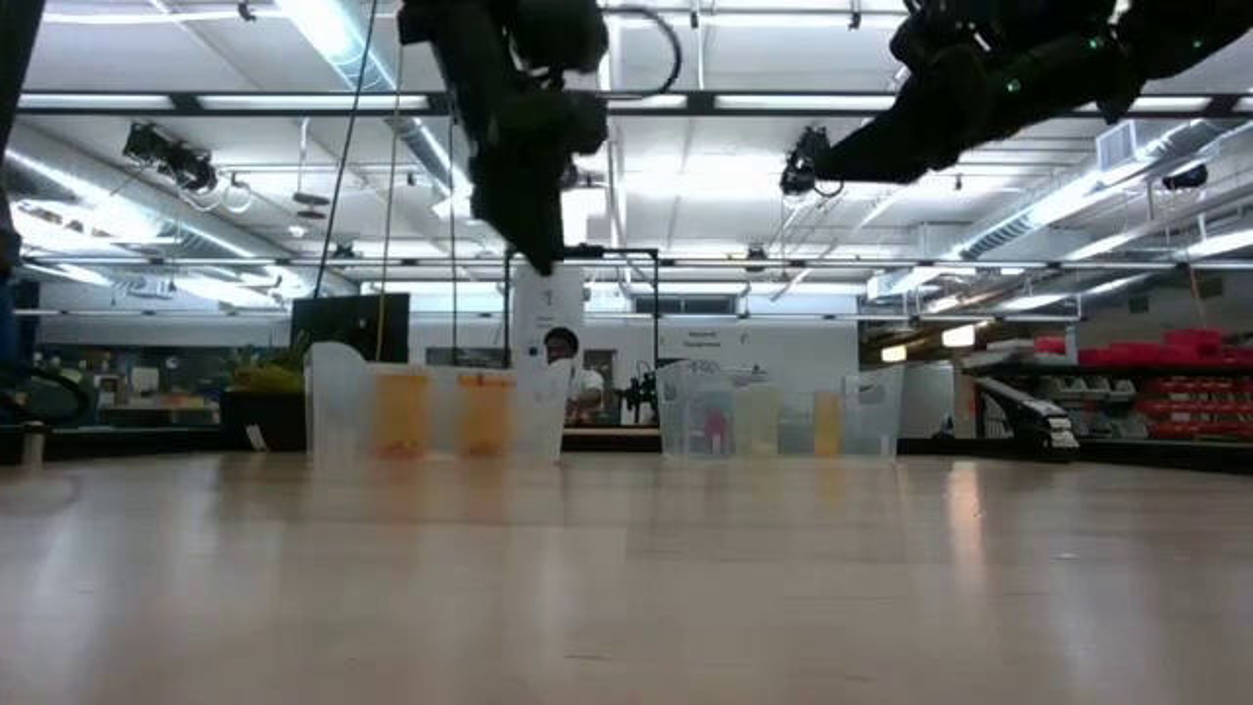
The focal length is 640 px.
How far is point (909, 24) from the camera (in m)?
0.47
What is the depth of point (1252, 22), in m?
0.44
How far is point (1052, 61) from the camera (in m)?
0.45
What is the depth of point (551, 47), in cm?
49.5
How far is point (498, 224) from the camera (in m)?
0.51
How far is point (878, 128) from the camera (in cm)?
46.1
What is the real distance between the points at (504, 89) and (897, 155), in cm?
28.8
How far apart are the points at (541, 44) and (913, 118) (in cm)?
28.1
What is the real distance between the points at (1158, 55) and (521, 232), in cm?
47.4
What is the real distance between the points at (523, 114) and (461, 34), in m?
0.12
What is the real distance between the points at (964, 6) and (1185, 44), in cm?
14.7
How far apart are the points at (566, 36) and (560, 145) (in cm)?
11.3
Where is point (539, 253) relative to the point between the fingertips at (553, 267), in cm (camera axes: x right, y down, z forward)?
-1.4, -1.4, 2.2
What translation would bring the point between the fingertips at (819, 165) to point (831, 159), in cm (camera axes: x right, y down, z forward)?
0.0, 0.5, -3.0
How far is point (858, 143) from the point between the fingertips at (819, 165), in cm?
4.3
